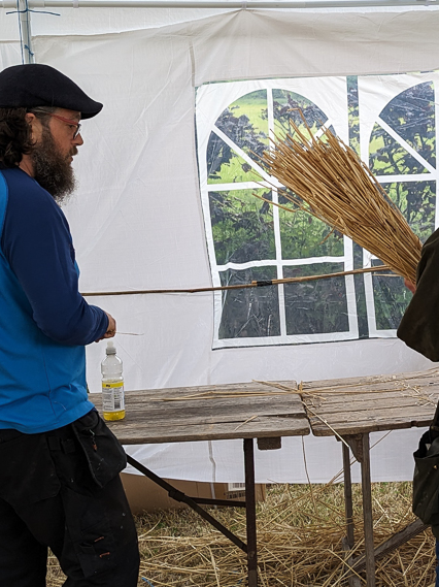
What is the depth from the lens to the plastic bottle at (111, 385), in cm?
244.1
